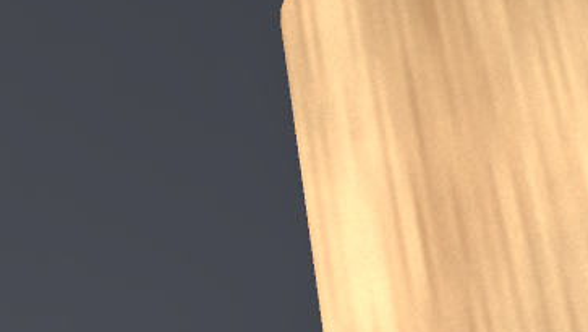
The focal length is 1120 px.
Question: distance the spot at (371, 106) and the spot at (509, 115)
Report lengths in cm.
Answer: ~3.1 cm

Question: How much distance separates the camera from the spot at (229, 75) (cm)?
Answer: Maybe 26.2 cm.

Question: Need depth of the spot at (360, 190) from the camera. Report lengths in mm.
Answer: 234 mm or so.

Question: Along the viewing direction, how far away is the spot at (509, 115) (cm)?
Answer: The depth is 22.5 cm.

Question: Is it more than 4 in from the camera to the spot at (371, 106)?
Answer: Yep

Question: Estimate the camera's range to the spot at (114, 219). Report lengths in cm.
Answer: Close to 26.1 cm.

